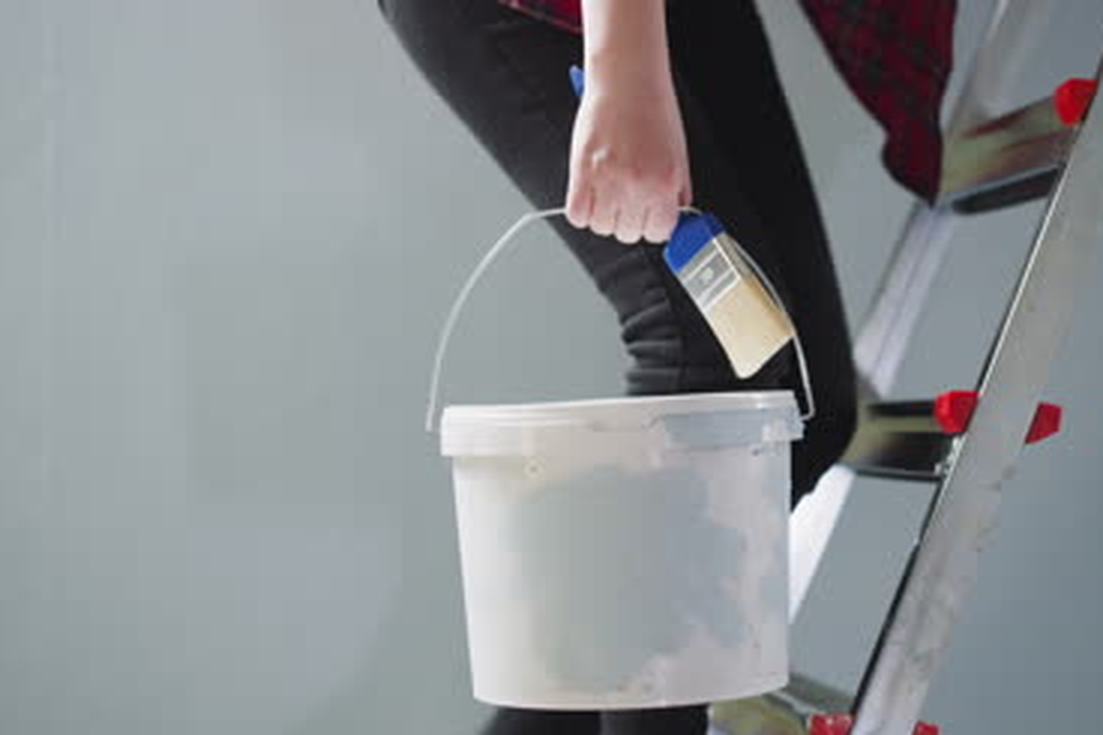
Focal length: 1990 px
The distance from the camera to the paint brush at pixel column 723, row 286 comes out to 1.38 metres.
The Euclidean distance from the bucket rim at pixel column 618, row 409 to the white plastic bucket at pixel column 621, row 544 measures 0.09 metres.
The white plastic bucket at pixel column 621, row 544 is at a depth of 1.37 metres.
